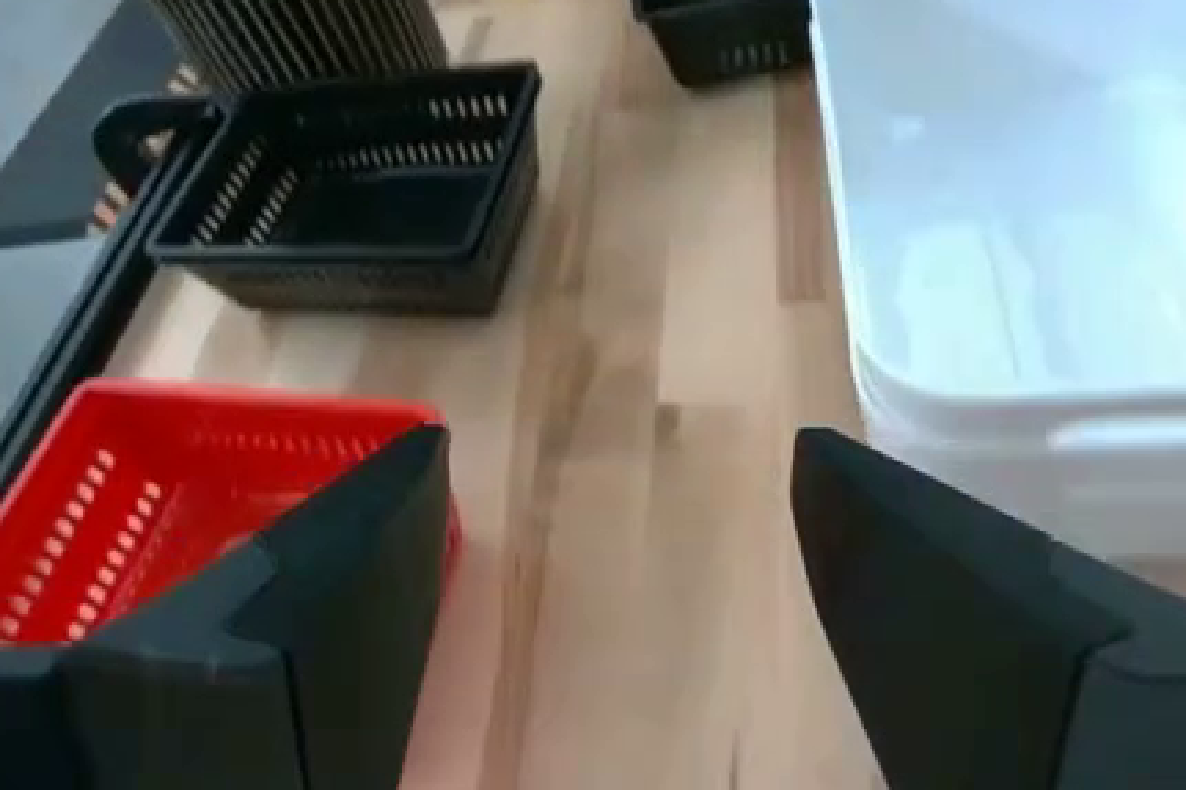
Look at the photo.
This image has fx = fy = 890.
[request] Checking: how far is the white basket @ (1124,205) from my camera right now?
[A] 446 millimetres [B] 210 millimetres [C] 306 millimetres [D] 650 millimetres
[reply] C
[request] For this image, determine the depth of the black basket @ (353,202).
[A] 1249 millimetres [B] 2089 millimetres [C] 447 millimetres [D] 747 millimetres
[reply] C
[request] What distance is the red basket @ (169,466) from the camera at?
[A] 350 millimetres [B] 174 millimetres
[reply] A
